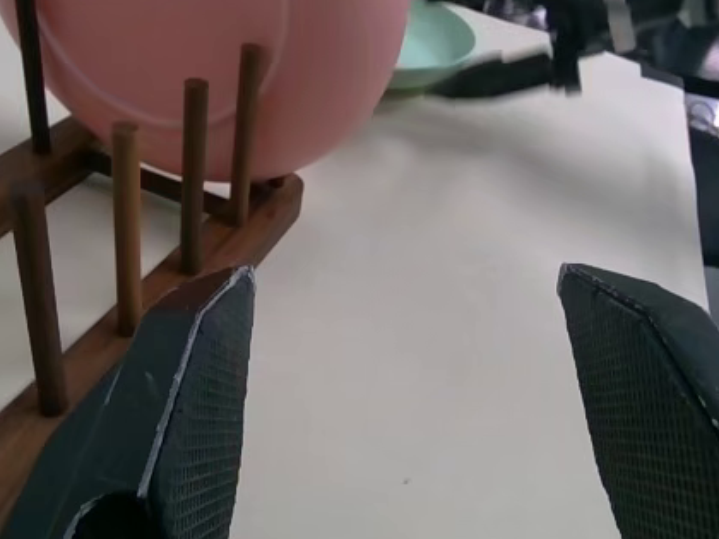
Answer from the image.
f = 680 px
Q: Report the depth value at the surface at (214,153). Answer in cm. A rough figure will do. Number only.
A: 28
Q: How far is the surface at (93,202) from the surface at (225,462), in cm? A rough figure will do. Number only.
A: 25
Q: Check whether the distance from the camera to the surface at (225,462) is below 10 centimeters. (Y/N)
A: Y
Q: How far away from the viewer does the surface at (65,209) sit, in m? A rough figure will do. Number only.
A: 0.29
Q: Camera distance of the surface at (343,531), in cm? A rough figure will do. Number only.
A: 20
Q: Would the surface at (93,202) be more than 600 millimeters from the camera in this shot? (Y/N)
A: N
